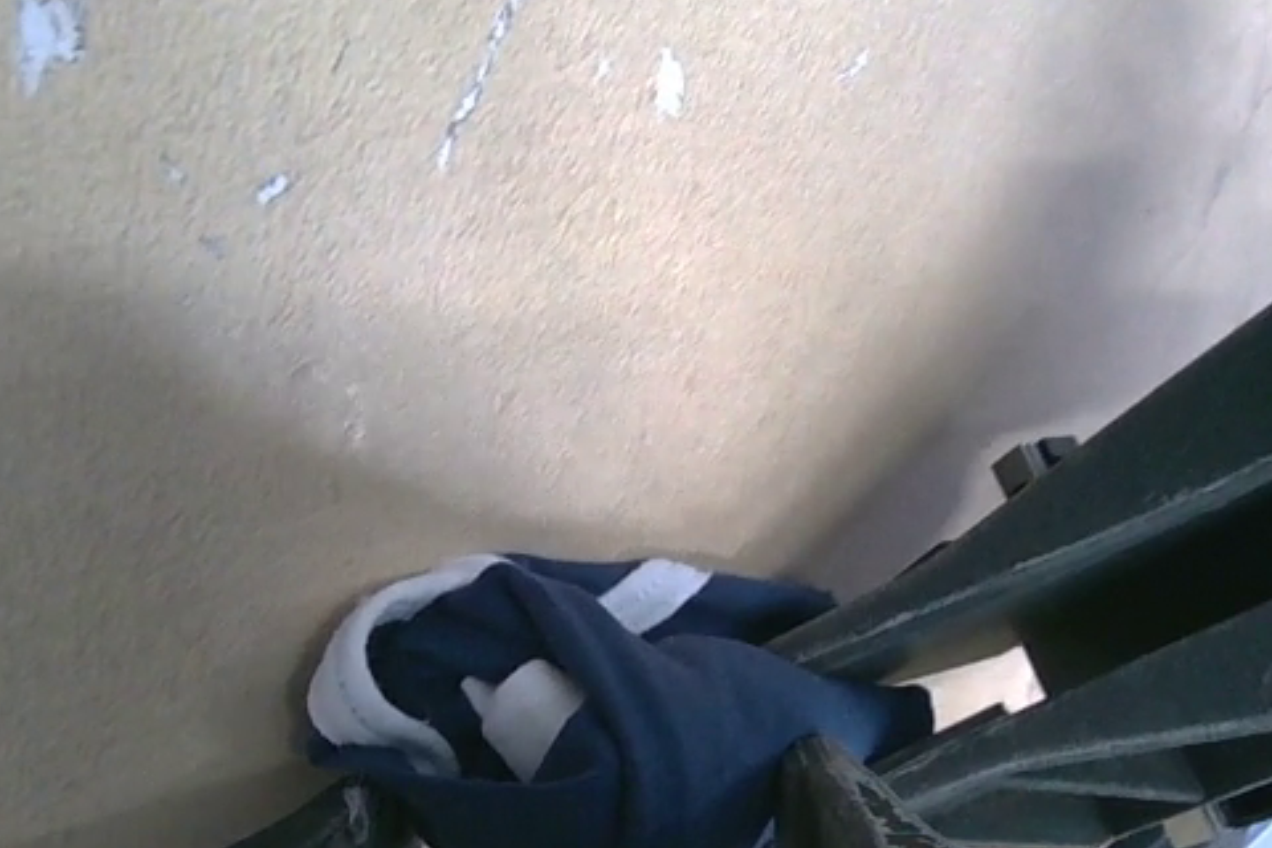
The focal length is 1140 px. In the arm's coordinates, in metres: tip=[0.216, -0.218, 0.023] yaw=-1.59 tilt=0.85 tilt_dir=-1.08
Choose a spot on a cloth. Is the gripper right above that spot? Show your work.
Cloth: pixel (557, 698)
Where the gripper would land: (619, 762)
Error right in the picture: about -0.010 m
Error up in the picture: about 0.015 m
Picture right, in the arm's axes = (cos(yaw), sin(yaw)) = (cos(-1.59), sin(-1.59)) = (-0.019, -1.000)
Picture up, in the arm's axes = (-sin(yaw), cos(yaw)) = (1.000, -0.019)
Move = error right * picture right + error up * picture up = -0.010 * (-0.019, -1.000) + 0.015 * (1.000, -0.019) = (0.015, 0.010) m
Target = tip + move = (0.216, -0.218) + (0.015, 0.010) = (0.231, -0.208) m
Length of the move = sqrt(0.015^2 + 0.010^2) = 0.018 m
Lined up (within 0.02 m)? 0.018 < 0.02, so yes
